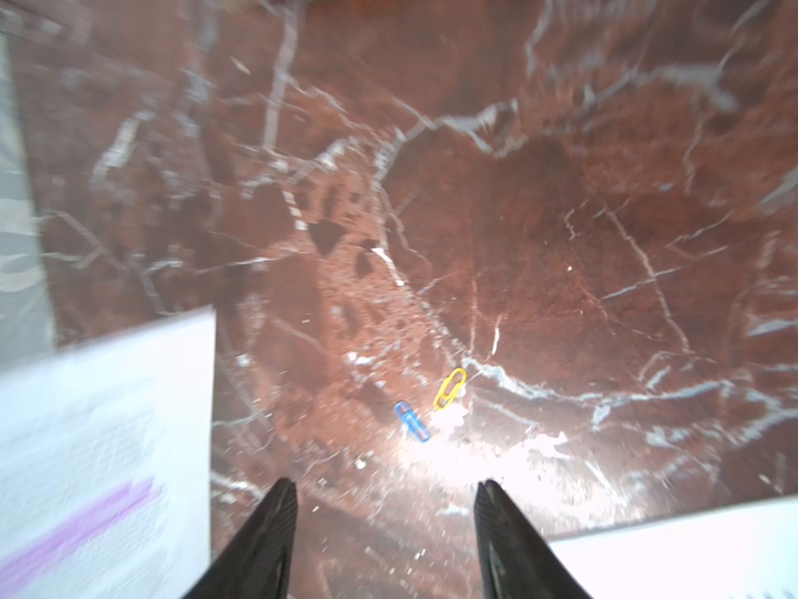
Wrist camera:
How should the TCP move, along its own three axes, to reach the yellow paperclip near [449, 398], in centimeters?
3.7 cm to the right, 4.7 cm down and 9.1 cm forward
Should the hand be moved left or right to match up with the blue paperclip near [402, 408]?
Right
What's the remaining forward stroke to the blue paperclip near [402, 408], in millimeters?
Approx. 100 mm
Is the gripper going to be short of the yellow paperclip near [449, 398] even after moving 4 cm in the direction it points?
Yes
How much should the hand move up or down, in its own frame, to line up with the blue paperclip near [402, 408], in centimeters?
6.4 cm down
